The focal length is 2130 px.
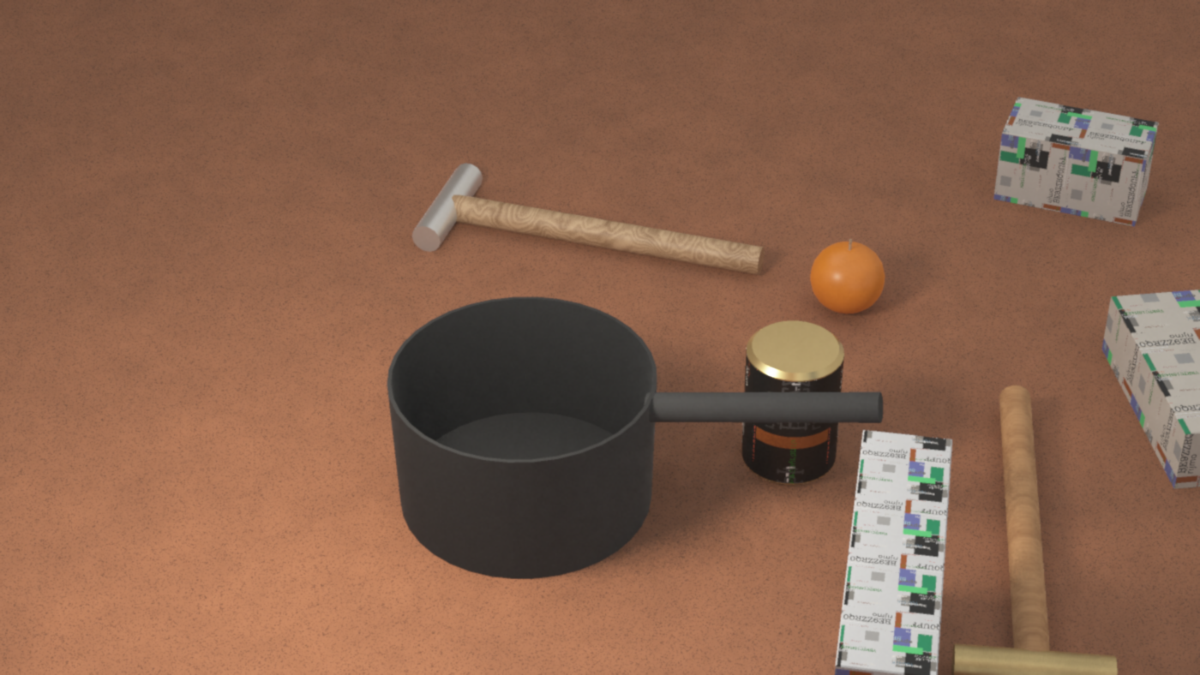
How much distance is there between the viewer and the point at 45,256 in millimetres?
1905

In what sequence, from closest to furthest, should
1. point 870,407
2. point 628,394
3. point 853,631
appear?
1. point 853,631
2. point 870,407
3. point 628,394

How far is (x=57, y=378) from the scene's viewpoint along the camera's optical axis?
176.3cm

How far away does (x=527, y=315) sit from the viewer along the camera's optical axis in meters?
1.662

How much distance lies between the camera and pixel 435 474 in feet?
5.028

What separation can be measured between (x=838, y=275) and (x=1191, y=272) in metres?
0.332

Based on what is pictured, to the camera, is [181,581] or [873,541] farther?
[181,581]

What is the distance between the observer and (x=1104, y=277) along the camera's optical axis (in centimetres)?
187.2

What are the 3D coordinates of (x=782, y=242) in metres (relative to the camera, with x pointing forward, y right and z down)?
(1.918, 0.164, -0.085)

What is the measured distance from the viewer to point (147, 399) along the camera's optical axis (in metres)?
1.740

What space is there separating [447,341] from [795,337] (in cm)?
26.9

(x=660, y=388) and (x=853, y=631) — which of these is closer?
(x=853, y=631)

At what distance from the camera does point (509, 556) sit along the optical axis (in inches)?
61.17

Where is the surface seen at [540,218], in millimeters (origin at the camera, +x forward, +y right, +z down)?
(1909, -53, -106)

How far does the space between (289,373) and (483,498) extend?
31.2 centimetres

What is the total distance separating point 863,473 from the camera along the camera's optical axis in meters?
1.417

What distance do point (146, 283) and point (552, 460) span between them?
53.8 cm
